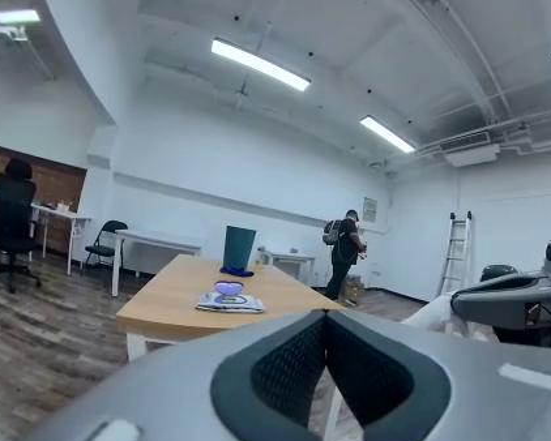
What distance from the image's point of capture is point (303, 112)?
3.228 metres

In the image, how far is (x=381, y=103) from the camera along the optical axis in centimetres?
259.8

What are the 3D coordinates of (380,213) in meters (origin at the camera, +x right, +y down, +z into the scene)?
(2.548, -0.169, 4.315)

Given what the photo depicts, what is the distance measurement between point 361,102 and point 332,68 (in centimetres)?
71.6

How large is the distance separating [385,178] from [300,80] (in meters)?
3.570

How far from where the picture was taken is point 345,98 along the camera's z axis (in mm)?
2565

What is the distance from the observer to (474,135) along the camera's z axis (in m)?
1.897

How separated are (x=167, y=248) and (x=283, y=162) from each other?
2427mm

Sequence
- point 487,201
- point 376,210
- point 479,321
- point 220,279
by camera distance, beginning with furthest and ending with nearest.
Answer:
point 376,210 > point 487,201 > point 220,279 > point 479,321

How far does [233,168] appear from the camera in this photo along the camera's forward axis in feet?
10.778

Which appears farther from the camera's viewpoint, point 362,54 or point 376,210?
point 376,210

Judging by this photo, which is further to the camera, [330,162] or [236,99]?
[330,162]

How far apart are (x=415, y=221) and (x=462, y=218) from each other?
41.63 inches

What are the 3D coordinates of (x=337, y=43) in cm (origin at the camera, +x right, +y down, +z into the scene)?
(64.8, -222.6, 184.2)

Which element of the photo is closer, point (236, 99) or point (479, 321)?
point (479, 321)

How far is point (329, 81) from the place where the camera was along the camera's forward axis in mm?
2386

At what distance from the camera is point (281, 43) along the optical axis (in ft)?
6.677

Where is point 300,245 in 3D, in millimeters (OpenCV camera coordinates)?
(480, 494, 3753)

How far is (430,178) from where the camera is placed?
133.56 inches

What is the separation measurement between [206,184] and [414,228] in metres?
4.208

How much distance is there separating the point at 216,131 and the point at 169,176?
1.053m

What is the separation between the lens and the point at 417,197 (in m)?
3.654

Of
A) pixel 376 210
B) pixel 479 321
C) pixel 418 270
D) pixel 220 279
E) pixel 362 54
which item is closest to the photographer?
pixel 479 321
